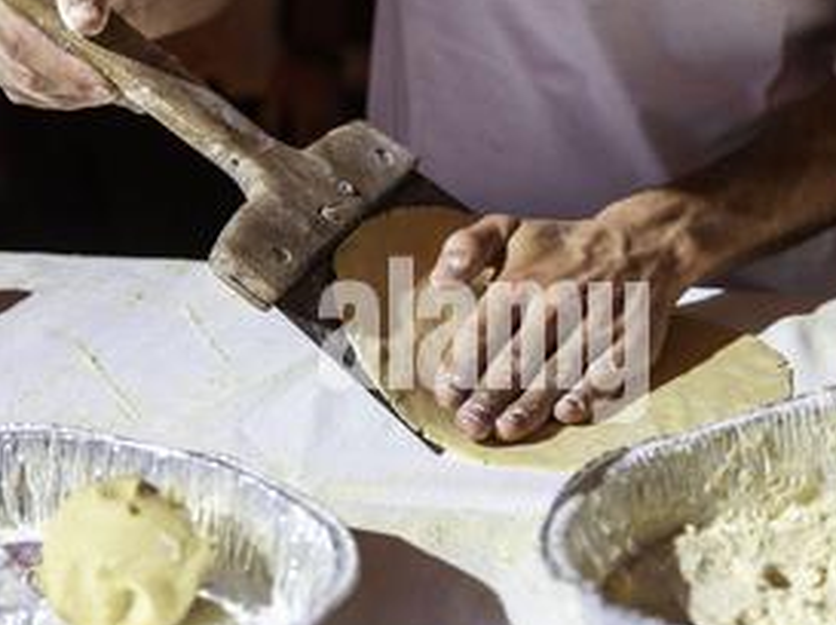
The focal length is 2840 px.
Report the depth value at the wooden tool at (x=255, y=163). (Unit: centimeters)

Approximately 158.0 cm.

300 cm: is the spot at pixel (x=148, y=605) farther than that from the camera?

nope

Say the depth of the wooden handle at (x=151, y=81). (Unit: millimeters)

Approximately 1595 mm.

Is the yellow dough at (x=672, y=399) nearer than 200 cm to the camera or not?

yep

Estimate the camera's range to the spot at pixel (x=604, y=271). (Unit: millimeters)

Maybe 1696 mm.

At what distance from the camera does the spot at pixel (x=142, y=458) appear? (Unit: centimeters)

Around 141.9 cm.

